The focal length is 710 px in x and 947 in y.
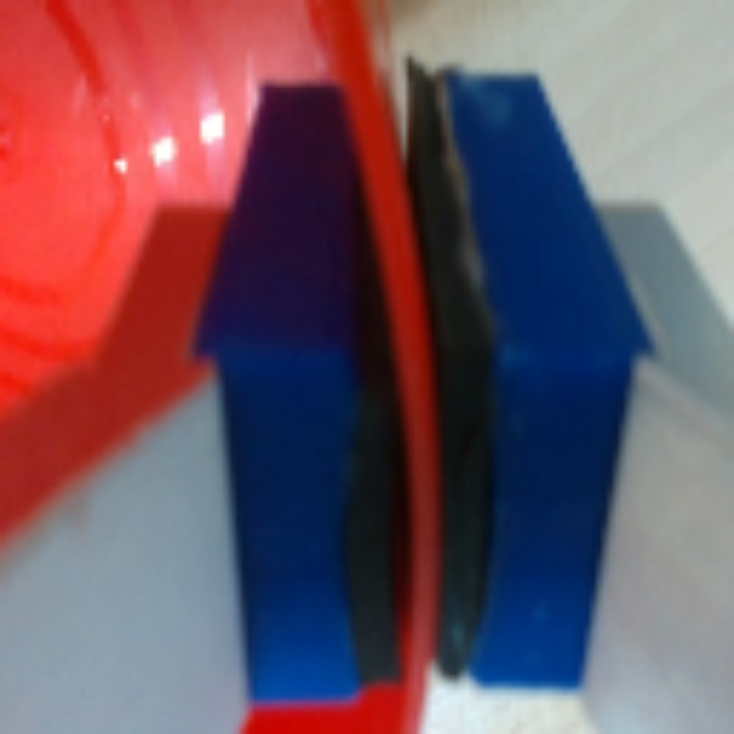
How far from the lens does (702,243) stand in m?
0.176

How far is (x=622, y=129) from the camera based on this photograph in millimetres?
168

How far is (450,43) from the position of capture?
16.3 centimetres

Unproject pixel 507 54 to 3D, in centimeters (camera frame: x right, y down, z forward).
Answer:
(3.2, -5.3, 16.3)

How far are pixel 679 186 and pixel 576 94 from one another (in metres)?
0.031

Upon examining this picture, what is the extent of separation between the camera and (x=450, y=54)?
0.164m

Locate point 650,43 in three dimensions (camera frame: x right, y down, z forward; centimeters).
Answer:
(6.5, -5.5, 16.3)

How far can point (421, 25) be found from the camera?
16.2 cm

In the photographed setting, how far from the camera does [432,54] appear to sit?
0.164 metres

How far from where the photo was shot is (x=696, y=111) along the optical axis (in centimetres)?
16.7

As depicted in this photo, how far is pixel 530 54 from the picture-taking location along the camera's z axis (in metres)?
0.163

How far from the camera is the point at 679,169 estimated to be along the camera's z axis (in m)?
0.171

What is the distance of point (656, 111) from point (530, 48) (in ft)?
0.106

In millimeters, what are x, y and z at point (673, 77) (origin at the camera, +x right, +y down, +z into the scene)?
(71, -50, 165)
